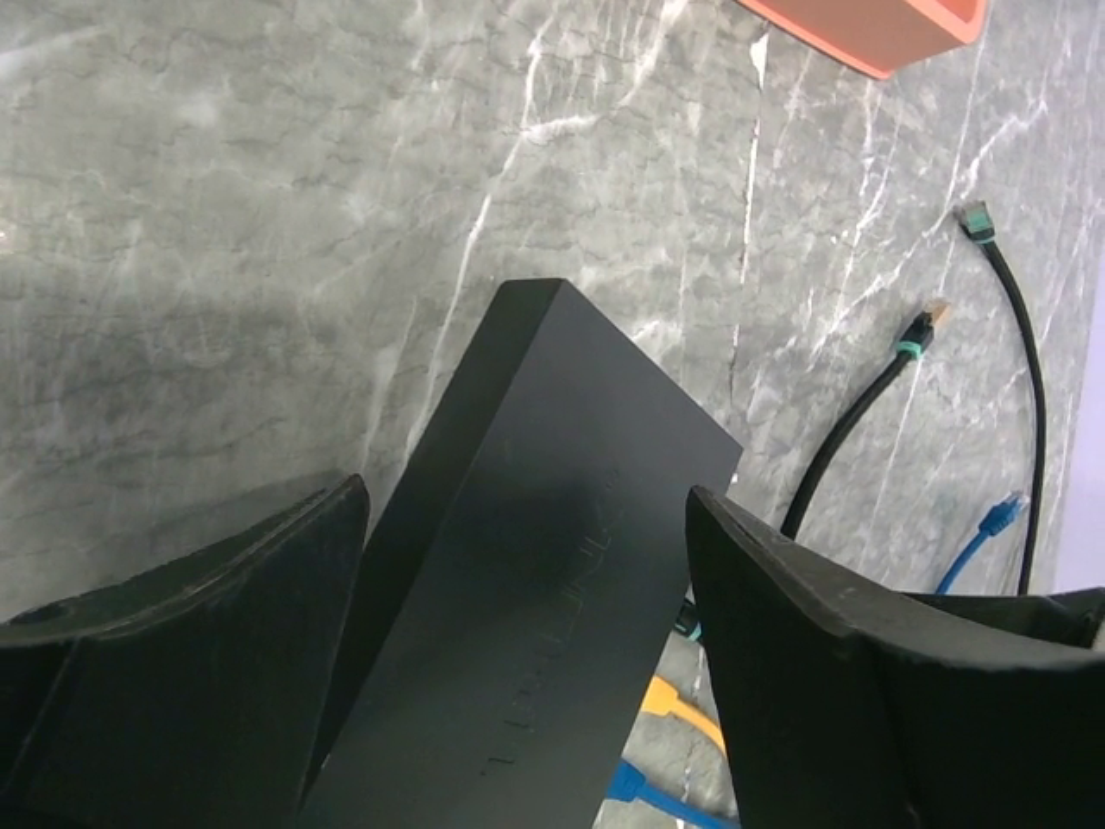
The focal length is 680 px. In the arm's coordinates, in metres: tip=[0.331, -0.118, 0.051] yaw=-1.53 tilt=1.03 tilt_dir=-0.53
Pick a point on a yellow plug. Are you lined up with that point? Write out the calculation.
Yellow plug: pixel (662, 698)
Where the gripper would land if lowered vertically: (489, 491)
Gap right in the picture ~ 0.084 m
Gap up in the picture ~ -0.084 m
Picture right, in the arm's axes = (cos(yaw), sin(yaw)) = (cos(-1.53), sin(-1.53)) = (0.041, -0.999)
Picture up, in the arm's axes = (-sin(yaw), cos(yaw)) = (0.999, 0.041)
Move = gap right * picture right + gap up * picture up = 0.084 * (0.041, -0.999) + (-0.084) * (0.999, 0.041) = (-0.080, -0.087) m
Goal = tip + move = (0.331, -0.118) + (-0.080, -0.087) = (0.251, -0.205) m
Length of the move = sqrt((-0.080)**2 + (-0.087)**2) = 0.118 m
Lined up (within 0.02 m)? 0.118 >= 0.02, so no
